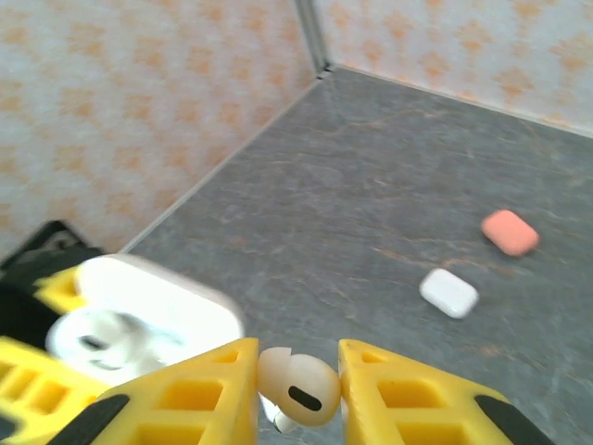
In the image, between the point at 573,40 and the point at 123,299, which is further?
the point at 573,40

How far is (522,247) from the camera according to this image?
426 mm

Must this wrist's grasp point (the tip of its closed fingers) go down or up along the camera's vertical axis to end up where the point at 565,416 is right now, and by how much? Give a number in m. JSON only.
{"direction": "down", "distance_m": 0.150}

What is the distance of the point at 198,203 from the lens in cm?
67.5

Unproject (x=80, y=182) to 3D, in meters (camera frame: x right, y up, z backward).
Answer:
(-0.386, 0.065, -0.631)

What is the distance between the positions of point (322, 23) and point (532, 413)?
76.8cm

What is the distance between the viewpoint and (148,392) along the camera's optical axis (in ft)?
0.211

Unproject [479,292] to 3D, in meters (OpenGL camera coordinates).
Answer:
(0.213, -0.087, -0.427)

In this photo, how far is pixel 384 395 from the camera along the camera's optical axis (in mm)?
69

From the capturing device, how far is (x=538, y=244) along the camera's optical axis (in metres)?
0.438

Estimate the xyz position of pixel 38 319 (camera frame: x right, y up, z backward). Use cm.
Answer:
(-10.5, -4.0, -14.4)

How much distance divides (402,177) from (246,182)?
11.05 inches

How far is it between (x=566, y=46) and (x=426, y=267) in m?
0.346

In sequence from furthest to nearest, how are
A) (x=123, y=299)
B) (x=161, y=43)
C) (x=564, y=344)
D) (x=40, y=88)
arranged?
(x=161, y=43) → (x=40, y=88) → (x=564, y=344) → (x=123, y=299)

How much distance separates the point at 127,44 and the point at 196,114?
0.173m

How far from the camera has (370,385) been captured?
67mm

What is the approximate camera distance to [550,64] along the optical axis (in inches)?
19.73

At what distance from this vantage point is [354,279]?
19.16 inches

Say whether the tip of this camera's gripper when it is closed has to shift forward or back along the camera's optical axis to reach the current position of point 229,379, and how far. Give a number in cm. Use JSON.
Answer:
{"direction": "back", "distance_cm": 2.4}

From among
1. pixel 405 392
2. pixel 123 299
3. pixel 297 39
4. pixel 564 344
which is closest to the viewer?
pixel 405 392

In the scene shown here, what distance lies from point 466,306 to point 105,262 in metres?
0.389

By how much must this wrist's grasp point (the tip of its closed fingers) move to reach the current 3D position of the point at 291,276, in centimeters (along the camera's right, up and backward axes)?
(-1.3, -4.7, -42.7)

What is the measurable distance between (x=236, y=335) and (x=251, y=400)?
0.170 feet

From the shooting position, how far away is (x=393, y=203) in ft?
1.770

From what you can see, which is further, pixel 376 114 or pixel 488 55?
pixel 376 114

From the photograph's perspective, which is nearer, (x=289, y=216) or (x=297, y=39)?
(x=289, y=216)

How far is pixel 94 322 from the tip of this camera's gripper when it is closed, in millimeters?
71
